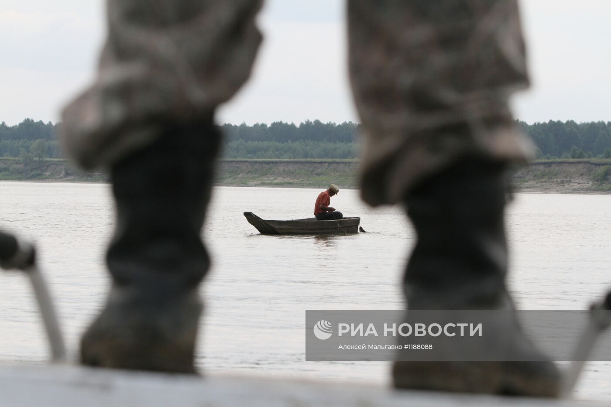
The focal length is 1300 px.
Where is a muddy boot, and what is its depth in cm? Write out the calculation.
Location: (156, 255)
Opposite edges: (135, 367), (181, 127)
Apparent span = sqrt((181 - 135)^2 + (367 - 127)^2) = 244 px
Real span ≈ 34.0 cm
Depth = focal length * real span / apparent span = 1300 * 34.0 / 244 = 181.1 cm
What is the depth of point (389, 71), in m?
1.790
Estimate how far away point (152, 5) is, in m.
1.783
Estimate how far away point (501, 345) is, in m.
1.798
